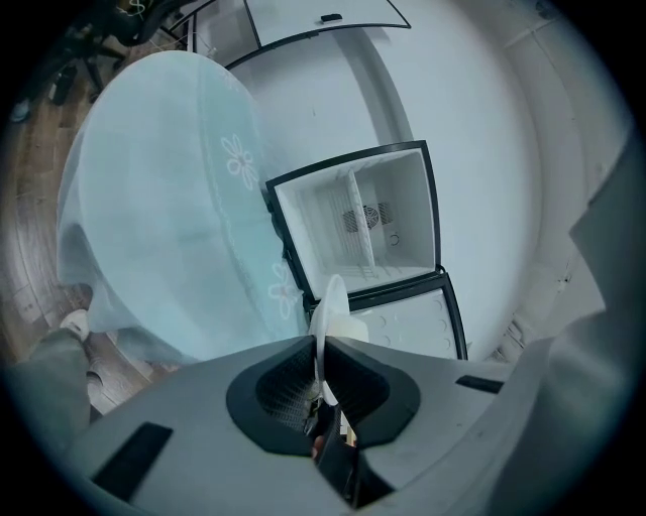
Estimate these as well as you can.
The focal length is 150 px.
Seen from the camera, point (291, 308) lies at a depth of 40 cm.
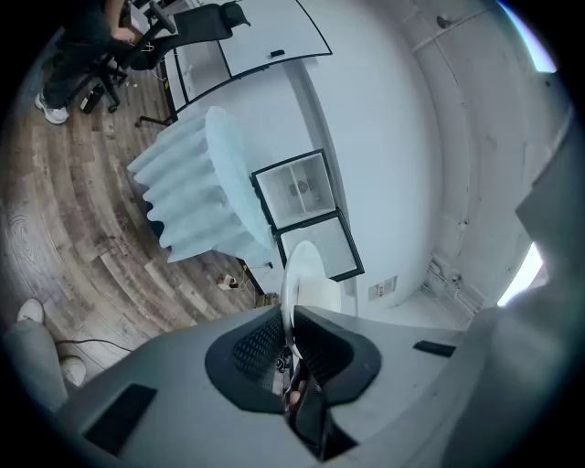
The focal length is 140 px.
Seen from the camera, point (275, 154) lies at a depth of 122 cm.
